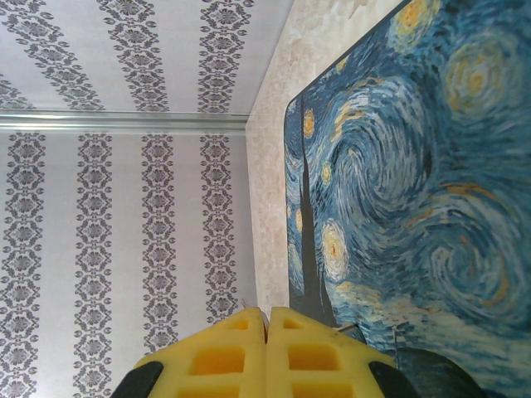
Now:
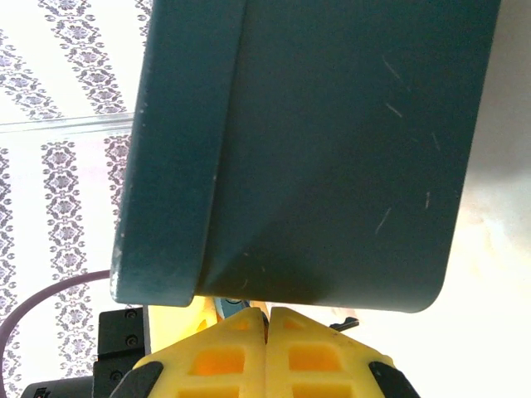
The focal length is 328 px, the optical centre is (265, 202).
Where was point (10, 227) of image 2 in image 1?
[40, 218]
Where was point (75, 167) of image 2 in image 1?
[109, 163]
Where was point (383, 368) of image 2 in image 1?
on the gripper
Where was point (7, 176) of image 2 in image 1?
[42, 164]
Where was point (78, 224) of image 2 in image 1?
[106, 223]
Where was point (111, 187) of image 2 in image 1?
[144, 189]
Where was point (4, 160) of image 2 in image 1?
[41, 147]
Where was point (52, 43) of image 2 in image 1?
[107, 44]
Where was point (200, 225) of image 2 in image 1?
moved
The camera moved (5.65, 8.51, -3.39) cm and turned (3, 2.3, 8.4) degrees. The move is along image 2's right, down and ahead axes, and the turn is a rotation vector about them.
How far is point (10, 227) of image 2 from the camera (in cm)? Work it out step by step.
Same point in image 1: (40, 218)
Lens distortion: small
Without the rotation = (40, 218) rotated by (-3, -2.3, -8.4) degrees = (25, 271)
Parallax in y = 271 - 227 = 44 px
Pixels from centre = 271 - 202 = 69 px
Depth = (focal length · move down - pixels from centre · move ahead) / parallax = (328 · 8.51 - 69 · (-3.39)) / 44 = (2791.28 - (-233.91)) / 44 = 3025.19 / 44 = 68.8 cm
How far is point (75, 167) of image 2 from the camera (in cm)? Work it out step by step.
Same point in image 1: (109, 163)
Lens distortion: small
Without the rotation = (109, 163) rotated by (-3, -2.3, -8.4) degrees = (90, 204)
Parallax in y = 204 - 167 = 37 px
Pixels from centre = 204 - 202 = 2 px
Depth = (focal length · move down - pixels from centre · move ahead) / parallax = (328 · 8.51 - 2 · (-3.39)) / 37 = (2791.28 - (-6.78)) / 37 = 2798.06 / 37 = 75.6 cm
